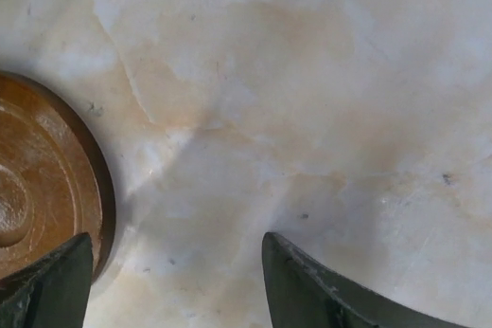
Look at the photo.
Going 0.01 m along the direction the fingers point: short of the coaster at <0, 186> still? Yes.
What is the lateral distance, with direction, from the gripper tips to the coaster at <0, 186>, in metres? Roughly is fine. Left by 0.08 m.
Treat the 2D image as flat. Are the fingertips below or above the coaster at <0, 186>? Below.
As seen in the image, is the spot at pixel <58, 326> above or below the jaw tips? Below.
